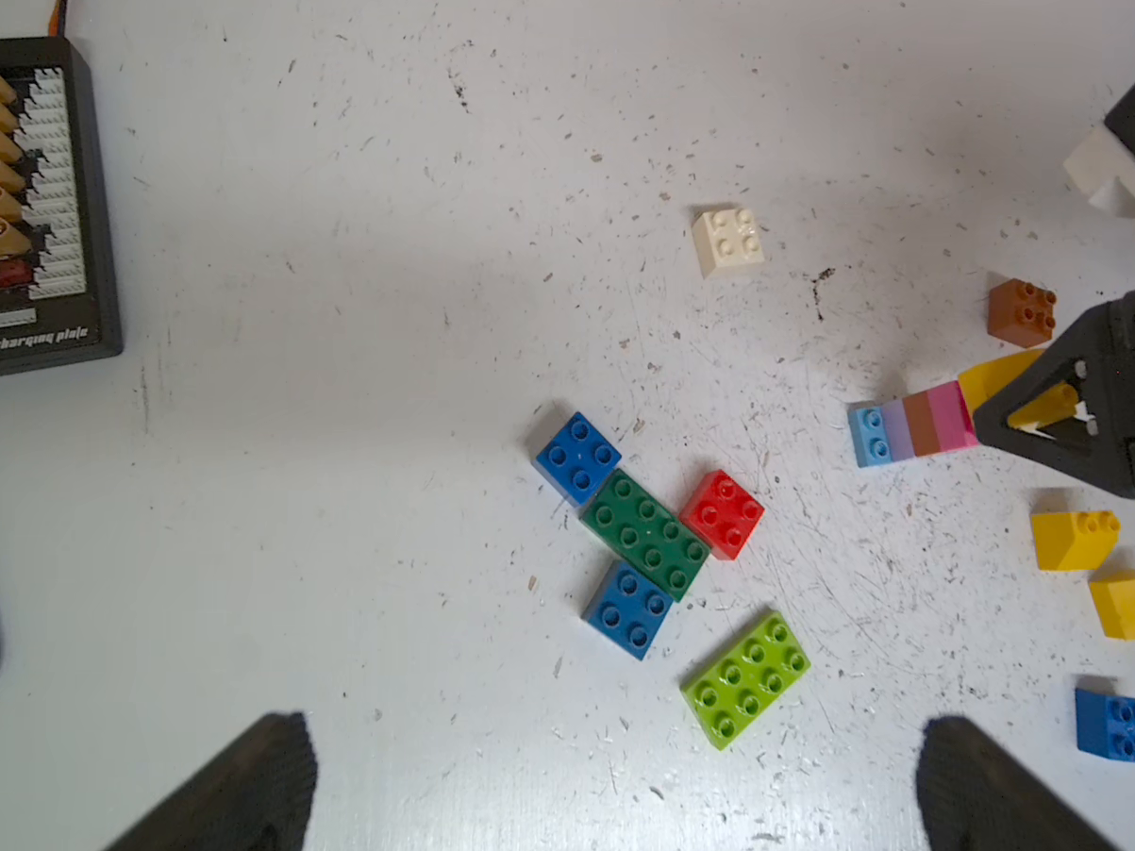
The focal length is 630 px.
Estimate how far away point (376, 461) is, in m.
0.30
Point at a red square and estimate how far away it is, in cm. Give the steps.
Location: (723, 512)
Endpoints: (696, 491), (748, 538)
Span in pixels = sqrt((748 - 696)**2 + (538 - 491)**2) = 70 px
True span ~ 3.4 cm
Depth = focal length * true span / span in pixels = 630 * 3.4 / 70 = 30.6 cm
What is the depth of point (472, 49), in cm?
36.5
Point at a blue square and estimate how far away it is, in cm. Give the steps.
Location: (628, 610)
Endpoints: (602, 590), (658, 629)
Span in pixels = sqrt((658 - 602)**2 + (629 - 590)**2) = 68 px
True span ~ 3.2 cm
Depth = focal length * true span / span in pixels = 630 * 3.2 / 68 = 29.6 cm
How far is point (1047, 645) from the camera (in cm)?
36.9
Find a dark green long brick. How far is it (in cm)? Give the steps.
Location: (634, 524)
Endpoints: (598, 493), (694, 574)
Span in pixels = sqrt((694 - 598)**2 + (574 - 493)**2) = 126 px
True span ~ 6.2 cm
Depth = focal length * true span / span in pixels = 630 * 6.2 / 126 = 31.0 cm
